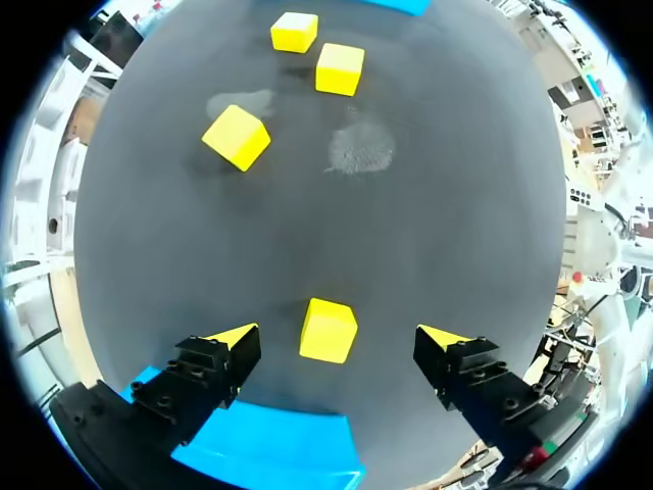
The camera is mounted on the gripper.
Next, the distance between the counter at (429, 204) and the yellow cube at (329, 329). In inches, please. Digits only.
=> 4.5
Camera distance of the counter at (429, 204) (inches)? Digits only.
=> 5.9
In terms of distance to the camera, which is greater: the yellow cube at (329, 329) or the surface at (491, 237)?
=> surface at (491, 237)
